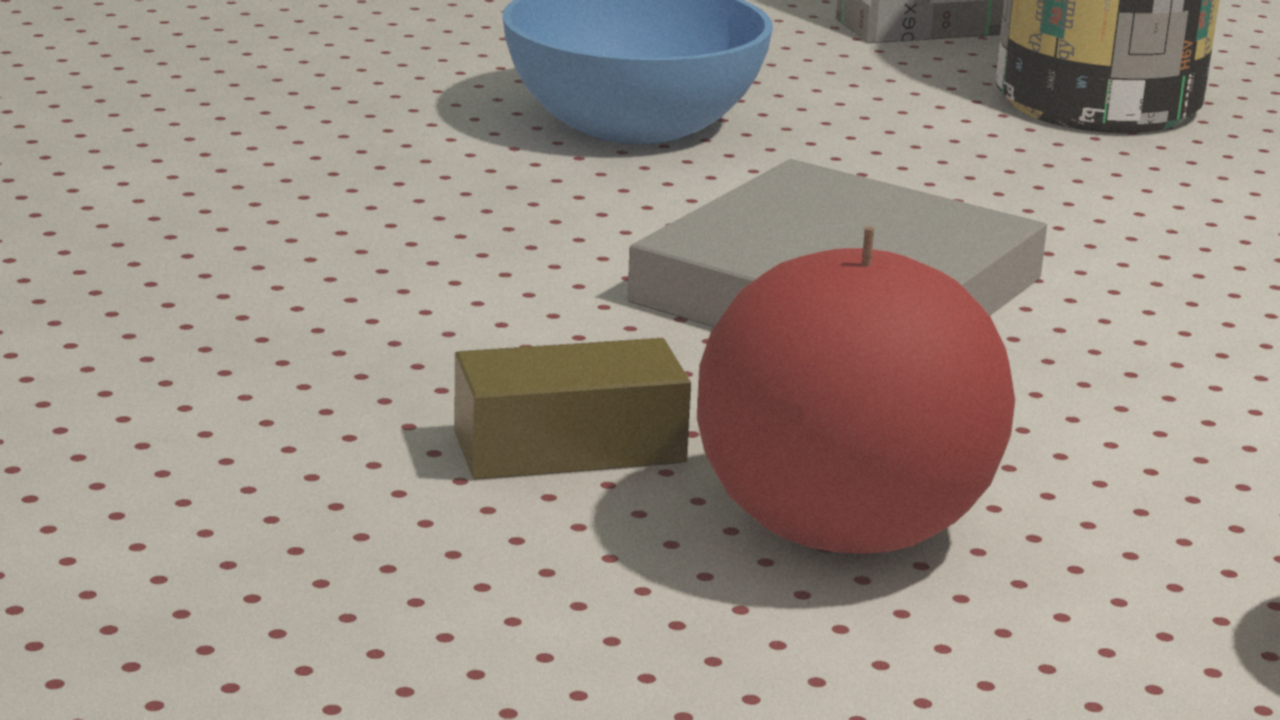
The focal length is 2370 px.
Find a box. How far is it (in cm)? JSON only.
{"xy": [571, 407], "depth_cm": 64.9}
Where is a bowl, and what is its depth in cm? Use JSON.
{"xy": [637, 83], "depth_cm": 86.6}
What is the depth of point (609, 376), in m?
0.655
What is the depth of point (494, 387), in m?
0.646
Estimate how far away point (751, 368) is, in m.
0.591
